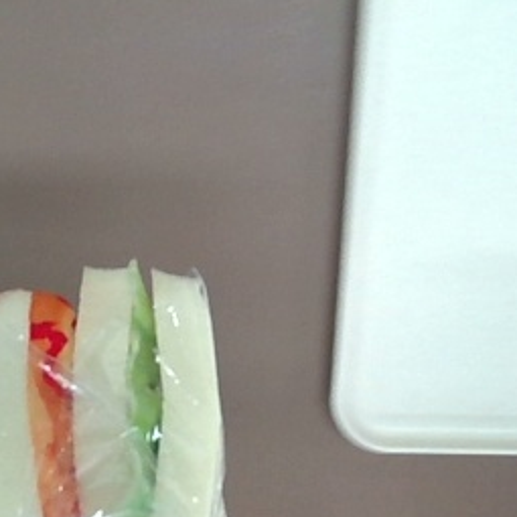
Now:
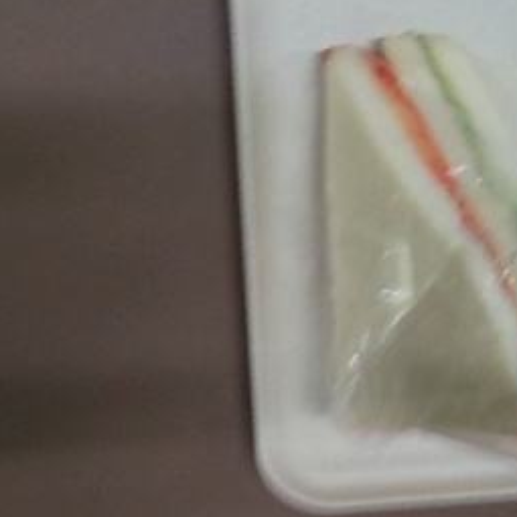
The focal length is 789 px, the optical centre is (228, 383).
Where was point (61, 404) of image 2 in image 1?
hidden
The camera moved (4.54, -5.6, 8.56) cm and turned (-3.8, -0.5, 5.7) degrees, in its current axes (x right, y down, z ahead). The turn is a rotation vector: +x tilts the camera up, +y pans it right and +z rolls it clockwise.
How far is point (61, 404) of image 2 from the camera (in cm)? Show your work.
In image 1: hidden, so can't triangulate
Depth ≈ 34.1 cm
